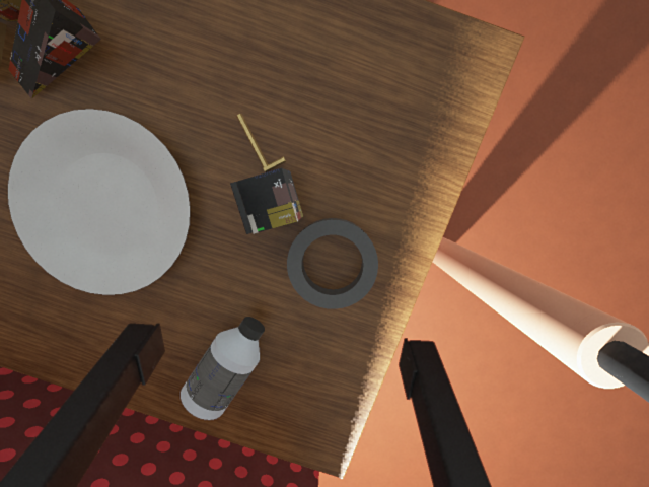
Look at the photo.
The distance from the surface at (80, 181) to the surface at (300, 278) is 30.5 cm.
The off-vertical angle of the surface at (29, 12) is 60 degrees.
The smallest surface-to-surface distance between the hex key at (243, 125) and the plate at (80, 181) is 8.9 cm.
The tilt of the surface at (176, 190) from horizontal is 22 degrees.
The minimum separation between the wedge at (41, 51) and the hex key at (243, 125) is 18.3 cm.
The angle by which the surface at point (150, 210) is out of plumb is 90 degrees.
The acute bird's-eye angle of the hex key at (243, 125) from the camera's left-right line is 63 degrees.
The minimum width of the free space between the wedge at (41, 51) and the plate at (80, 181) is 4.5 cm.
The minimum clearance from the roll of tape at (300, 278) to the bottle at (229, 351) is 6.3 cm.
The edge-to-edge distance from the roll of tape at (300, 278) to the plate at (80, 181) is 12.7 cm.
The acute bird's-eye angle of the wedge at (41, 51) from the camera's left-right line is 35 degrees.
